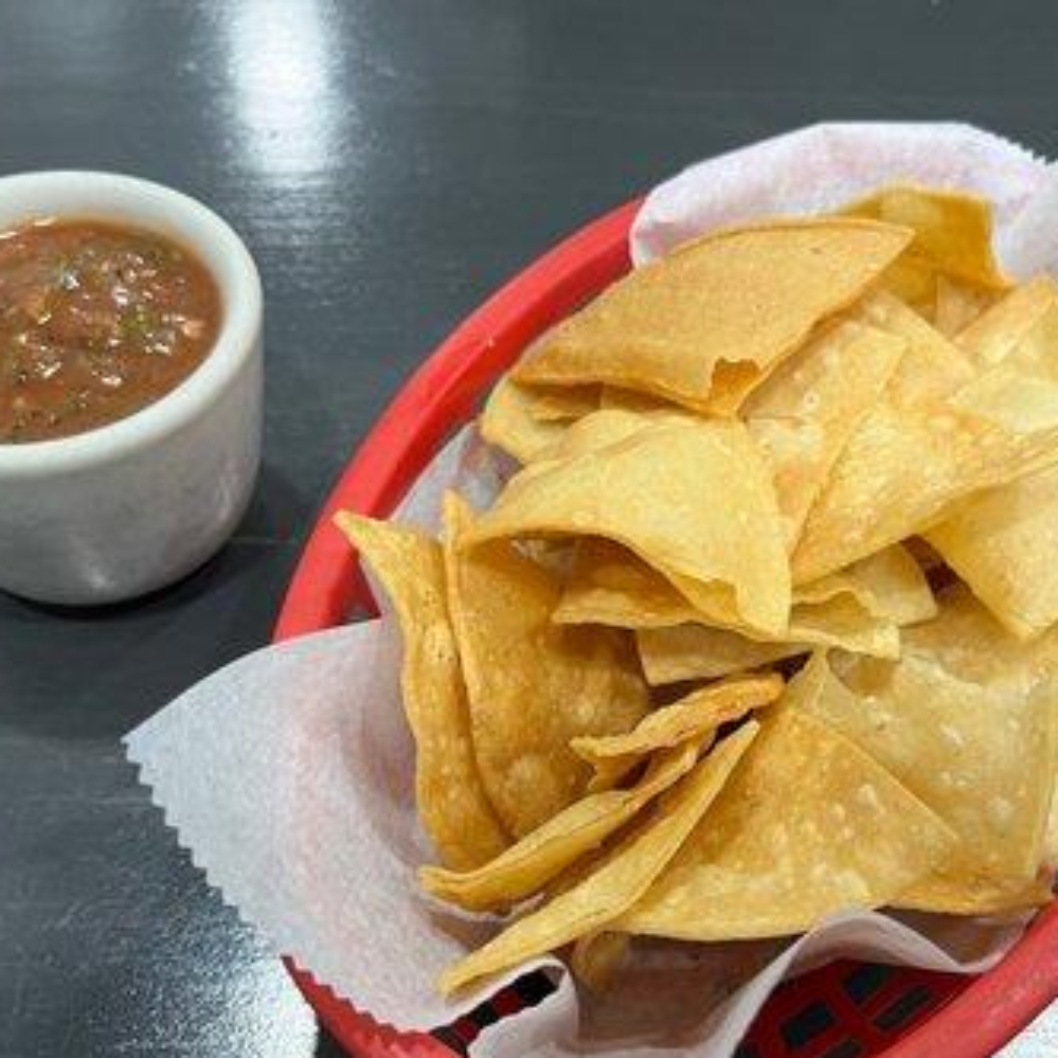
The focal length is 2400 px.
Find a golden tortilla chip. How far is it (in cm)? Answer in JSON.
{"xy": [716, 309], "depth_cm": 48.9}
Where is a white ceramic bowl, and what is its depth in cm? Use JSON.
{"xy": [81, 478], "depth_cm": 49.3}
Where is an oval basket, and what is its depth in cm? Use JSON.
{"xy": [837, 1015], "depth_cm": 48.3}
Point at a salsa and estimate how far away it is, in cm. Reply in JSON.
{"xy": [42, 332], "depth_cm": 51.6}
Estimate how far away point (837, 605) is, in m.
0.472
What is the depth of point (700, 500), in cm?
45.6
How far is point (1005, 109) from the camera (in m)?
0.677
